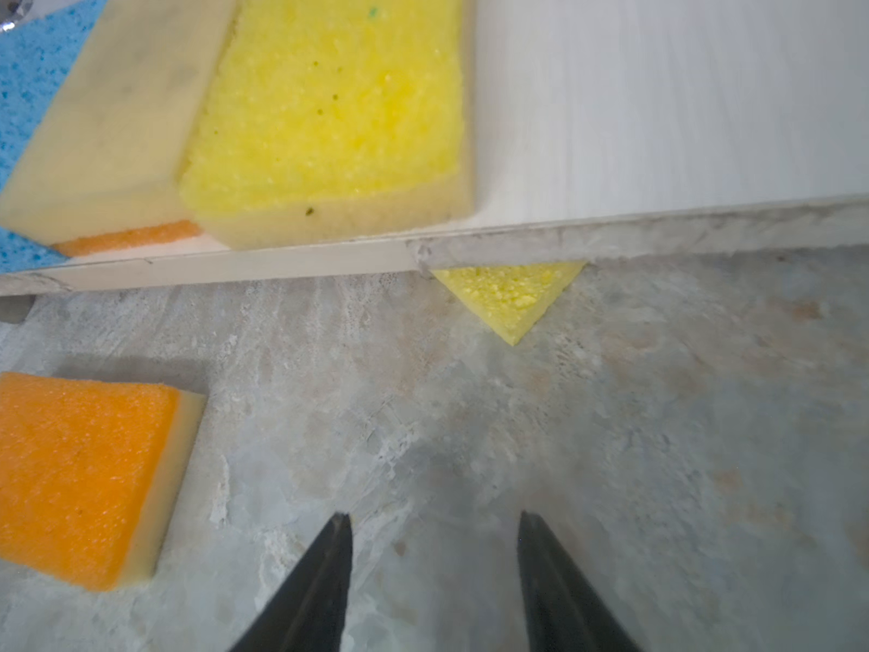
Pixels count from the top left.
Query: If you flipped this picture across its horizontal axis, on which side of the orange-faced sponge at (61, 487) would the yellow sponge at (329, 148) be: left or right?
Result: right
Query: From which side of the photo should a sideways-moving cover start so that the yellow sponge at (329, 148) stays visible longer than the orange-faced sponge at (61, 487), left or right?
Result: left
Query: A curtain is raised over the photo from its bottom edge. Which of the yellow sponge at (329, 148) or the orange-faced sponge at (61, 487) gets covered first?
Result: the orange-faced sponge
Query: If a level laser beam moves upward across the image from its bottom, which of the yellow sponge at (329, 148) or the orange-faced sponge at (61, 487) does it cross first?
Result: the orange-faced sponge
